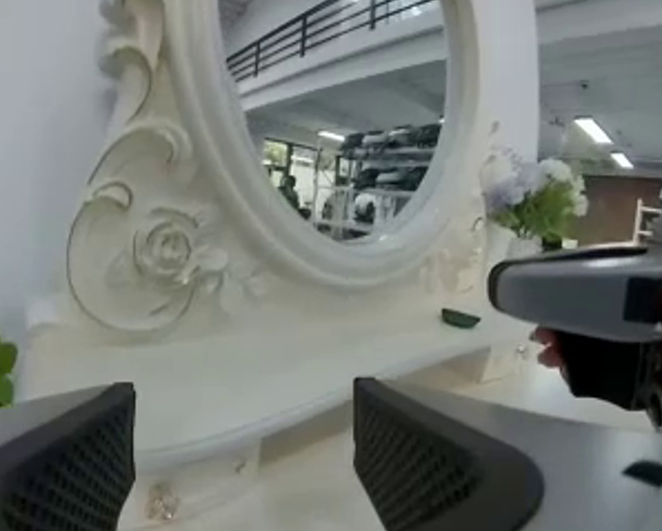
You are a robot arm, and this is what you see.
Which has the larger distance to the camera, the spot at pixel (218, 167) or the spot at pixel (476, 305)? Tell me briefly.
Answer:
The spot at pixel (476, 305) is deeper.
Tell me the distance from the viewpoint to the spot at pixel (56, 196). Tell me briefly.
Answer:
I'd estimate 10.0 inches.
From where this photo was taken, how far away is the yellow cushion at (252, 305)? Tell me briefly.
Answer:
I'd need a view that shows the yellow cushion, and this one doesn't.
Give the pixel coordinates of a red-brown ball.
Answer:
There isn't a red-brown ball in this view.
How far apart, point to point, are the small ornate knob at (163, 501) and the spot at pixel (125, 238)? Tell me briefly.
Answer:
They're about 8.3 inches apart.
